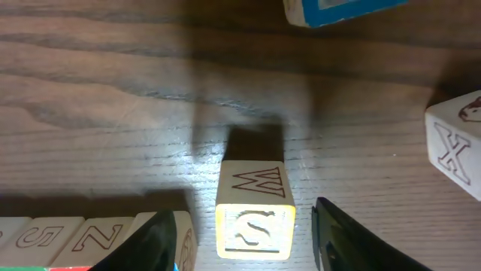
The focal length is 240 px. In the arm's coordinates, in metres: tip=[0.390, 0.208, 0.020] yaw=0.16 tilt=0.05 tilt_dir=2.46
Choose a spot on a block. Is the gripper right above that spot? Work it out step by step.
Block: pixel (254, 202)
Going straight down, the gripper lands at: (237, 224)
Error right in the image ≈ 0.007 m
Error up in the image ≈ 0.011 m
Image right, in the arm's axes = (cos(yaw), sin(yaw)) = (cos(0.16), sin(0.16)) = (0.987, 0.159)
Image up, in the arm's axes = (-sin(yaw), cos(yaw)) = (-0.159, 0.987)
Move = error right × image right + error up × image up = 0.007 × (0.987, 0.159) + 0.011 × (-0.159, 0.987) = (0.005, 0.012) m
Target = tip + move = (0.390, 0.208) + (0.005, 0.012) = (0.395, 0.220) m
Distance to move = √(0.005² + 0.012²) = 0.013 m
Lined up (within 0.02 m)? 0.013 < 0.02, so yes
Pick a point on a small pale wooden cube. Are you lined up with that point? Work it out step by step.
Small pale wooden cube: pixel (98, 238)
Going straight down, the gripper lands at: (237, 224)
Error right in the image ≈ -0.070 m
Error up in the image ≈ -0.026 m
Image right, in the arm's axes = (cos(yaw), sin(yaw)) = (cos(0.16), sin(0.16)) = (0.987, 0.159)
Image up, in the arm's axes = (-sin(yaw), cos(yaw)) = (-0.159, 0.987)
Move = error right × image right + error up × image up = -0.070 × (0.987, 0.159) + (-0.026) × (-0.159, 0.987) = (-0.065, -0.037) m
Target = tip + move = (0.390, 0.208) + (-0.065, -0.037) = (0.325, 0.171) m
Distance to move = √((-0.065)² + (-0.037)²) = 0.075 m
Lined up (within 0.02 m)? 0.075 ≥ 0.02, so no
